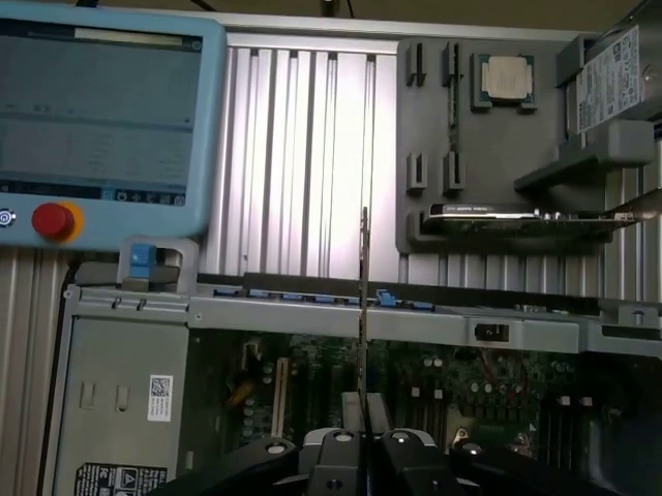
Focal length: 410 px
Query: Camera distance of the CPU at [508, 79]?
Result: ~39.3 cm
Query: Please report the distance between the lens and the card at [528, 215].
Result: ~32.1 cm
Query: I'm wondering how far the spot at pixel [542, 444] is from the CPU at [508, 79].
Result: ~35.0 cm
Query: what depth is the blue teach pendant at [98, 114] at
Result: ~37.5 cm
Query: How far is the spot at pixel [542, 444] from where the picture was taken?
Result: ~37.5 cm
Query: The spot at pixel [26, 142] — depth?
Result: ~37.1 cm
